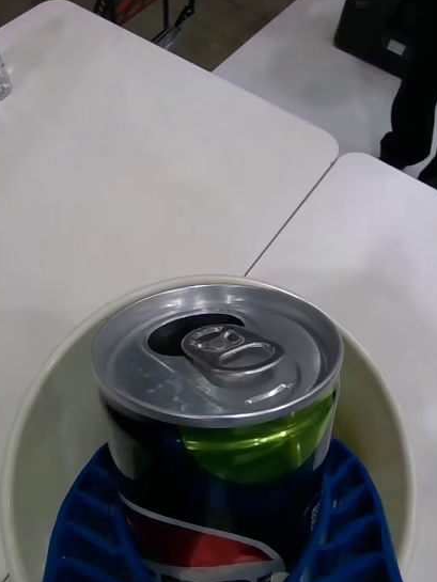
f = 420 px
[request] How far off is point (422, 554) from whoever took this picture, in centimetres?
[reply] Maybe 38.5 cm.
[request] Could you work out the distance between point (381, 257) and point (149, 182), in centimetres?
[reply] ~32.6 cm
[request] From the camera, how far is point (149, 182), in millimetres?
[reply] It's roughly 579 mm from the lens.
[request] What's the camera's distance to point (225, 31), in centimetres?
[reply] The camera is 201.2 cm from point (225, 31).
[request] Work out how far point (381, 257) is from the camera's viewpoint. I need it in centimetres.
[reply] Estimated at 53.9 cm.
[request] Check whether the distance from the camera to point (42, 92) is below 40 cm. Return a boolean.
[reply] False
